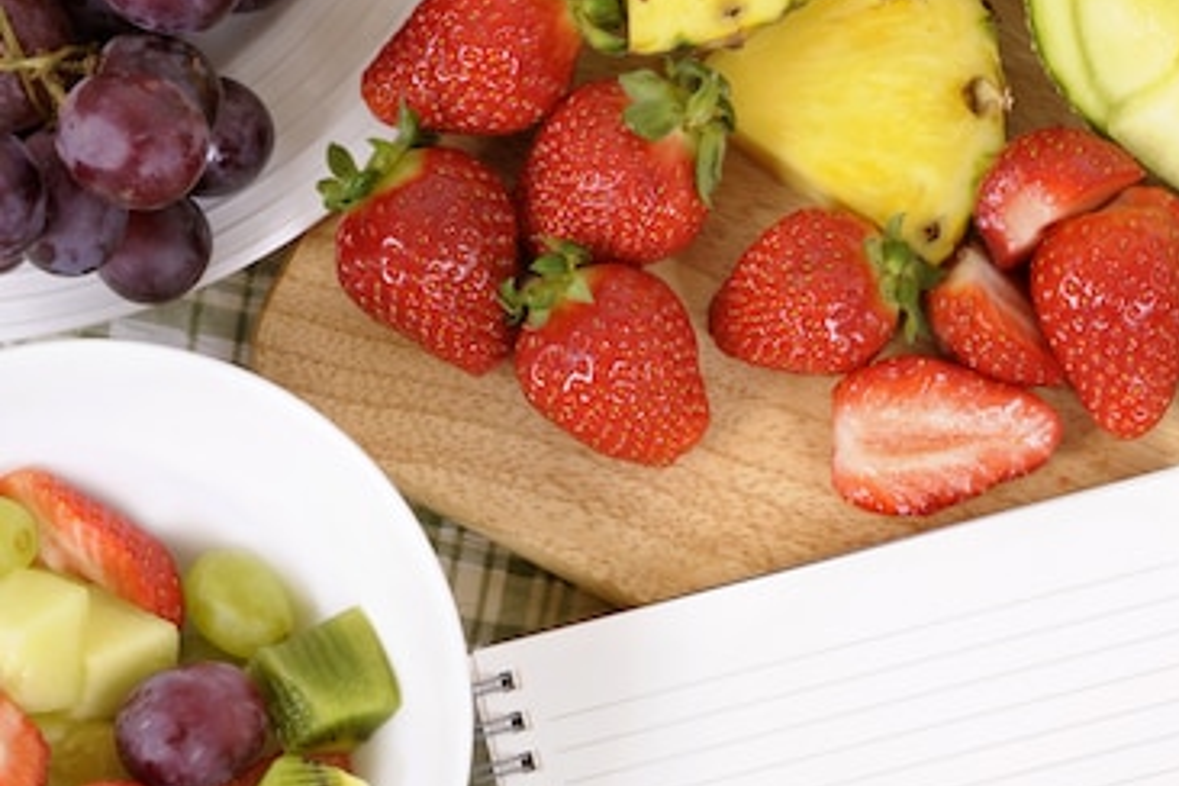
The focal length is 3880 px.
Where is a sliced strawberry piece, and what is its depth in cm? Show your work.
Pixel: (932, 433)
Edge pixels: (832, 439), (1061, 426)
Apparent size = √((1061 - 832)² + (439 - 426)²) = 229 px
Physical size ≈ 4.1 cm
Depth = focal length × physical size / apparent size = 3880 × 4.1 / 229 = 69.5 cm
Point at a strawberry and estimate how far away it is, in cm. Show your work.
Pixel: (491, 49)
Edge pixels: (365, 98), (616, 1)
Apparent size = √((616 - 365)² + (98 - 1)²) = 269 px
Physical size ≈ 4.8 cm
Depth = focal length × physical size / apparent size = 3880 × 4.8 / 269 = 69.2 cm
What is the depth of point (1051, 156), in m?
0.686
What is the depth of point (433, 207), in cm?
68.5
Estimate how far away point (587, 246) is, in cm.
69.0
